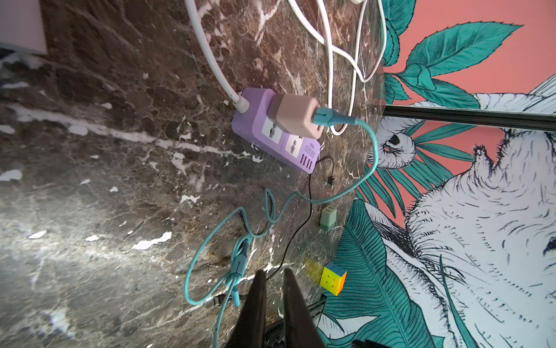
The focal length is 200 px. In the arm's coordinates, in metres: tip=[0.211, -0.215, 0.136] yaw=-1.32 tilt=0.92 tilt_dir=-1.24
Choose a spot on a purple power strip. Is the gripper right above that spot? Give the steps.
Purple power strip: at (254, 114)
Spot straight below the gripper: (157, 197)
Error right in the image ≈ 0.088 m
Error up in the image ≈ 0.055 m
Image right, in the arm's axes = (cos(yaw), sin(yaw)) = (cos(-1.32), sin(-1.32)) = (0.248, -0.969)
Image up, in the arm's axes = (-sin(yaw), cos(yaw)) = (0.969, 0.248)
Move = error right × image right + error up × image up = 0.088 × (0.248, -0.969) + 0.055 × (0.969, 0.248) = (0.075, -0.072) m
New position = tip + move = (0.211, -0.215) + (0.075, -0.072) = (0.286, -0.287) m
Distance to move = √(0.075² + (-0.072)²) = 0.104 m
Lined up (within 0.02 m)? 0.104 ≥ 0.02, so no
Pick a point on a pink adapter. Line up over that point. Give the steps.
Pink adapter: at (295, 115)
Spot straight below the gripper: (157, 197)
Error right in the image ≈ 0.101 m
Error up in the image ≈ 0.056 m
Image right, in the arm's axes = (cos(yaw), sin(yaw)) = (cos(-1.32), sin(-1.32)) = (0.248, -0.969)
Image up, in the arm's axes = (-sin(yaw), cos(yaw)) = (0.969, 0.248)
Move = error right × image right + error up × image up = 0.101 × (0.248, -0.969) + 0.056 × (0.969, 0.248) = (0.079, -0.084) m
New position = tip + move = (0.211, -0.215) + (0.079, -0.084) = (0.290, -0.299) m
Distance to move = √(0.079² + (-0.084)²) = 0.115 m
Lined up before moving (within 0.02 m)? 0.115 ≥ 0.02, so no
